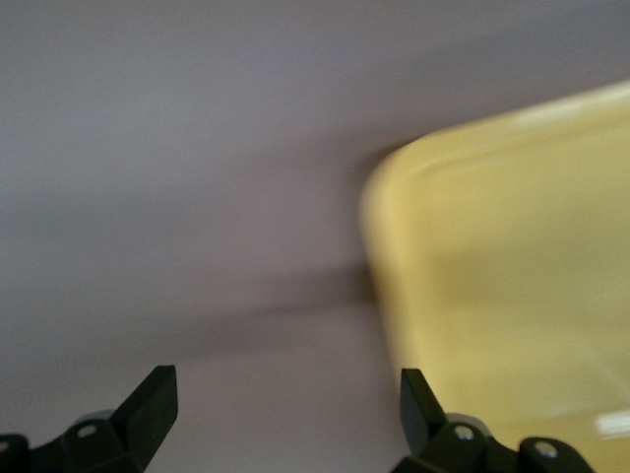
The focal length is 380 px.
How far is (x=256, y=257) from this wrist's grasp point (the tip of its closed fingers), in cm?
9.5

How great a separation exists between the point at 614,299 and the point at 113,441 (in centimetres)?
28.1

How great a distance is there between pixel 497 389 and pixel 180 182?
25.4cm

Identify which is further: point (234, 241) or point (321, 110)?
point (234, 241)

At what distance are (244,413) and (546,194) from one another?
24.9 cm

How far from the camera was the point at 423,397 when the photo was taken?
12.4cm

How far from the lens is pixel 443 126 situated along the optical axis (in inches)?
8.40

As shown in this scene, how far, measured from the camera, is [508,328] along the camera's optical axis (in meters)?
0.250

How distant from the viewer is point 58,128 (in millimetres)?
223

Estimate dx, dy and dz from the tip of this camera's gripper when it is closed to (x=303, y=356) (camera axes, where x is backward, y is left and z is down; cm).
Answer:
(-9.7, -0.1, 2.1)

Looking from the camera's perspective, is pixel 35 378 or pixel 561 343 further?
pixel 35 378

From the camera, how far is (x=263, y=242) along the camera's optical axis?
23.9 centimetres

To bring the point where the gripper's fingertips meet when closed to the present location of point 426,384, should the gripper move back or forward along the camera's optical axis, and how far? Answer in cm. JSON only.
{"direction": "back", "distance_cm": 3.1}

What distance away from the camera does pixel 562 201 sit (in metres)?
0.224

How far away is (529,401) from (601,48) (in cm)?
22.6

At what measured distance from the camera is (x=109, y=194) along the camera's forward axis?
0.766 ft

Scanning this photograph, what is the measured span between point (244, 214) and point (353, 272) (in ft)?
0.253

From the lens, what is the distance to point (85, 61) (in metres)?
0.212

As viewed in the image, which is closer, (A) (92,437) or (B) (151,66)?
(A) (92,437)

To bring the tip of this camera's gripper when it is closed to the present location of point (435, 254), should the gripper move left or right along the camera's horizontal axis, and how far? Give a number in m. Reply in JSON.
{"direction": "right", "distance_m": 0.084}

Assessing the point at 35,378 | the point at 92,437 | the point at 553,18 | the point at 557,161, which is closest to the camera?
the point at 92,437

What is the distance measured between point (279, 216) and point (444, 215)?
100 millimetres

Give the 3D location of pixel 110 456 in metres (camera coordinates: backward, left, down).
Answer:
(-0.093, 0.051, 0.054)

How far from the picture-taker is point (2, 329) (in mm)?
264

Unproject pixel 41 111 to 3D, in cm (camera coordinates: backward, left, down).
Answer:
(-22.1, 16.1, -7.4)

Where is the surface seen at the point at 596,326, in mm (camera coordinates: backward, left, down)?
(-246, -182, 58)

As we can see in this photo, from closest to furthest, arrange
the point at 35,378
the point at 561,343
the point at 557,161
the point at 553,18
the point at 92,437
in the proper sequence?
the point at 92,437 < the point at 553,18 < the point at 557,161 < the point at 561,343 < the point at 35,378
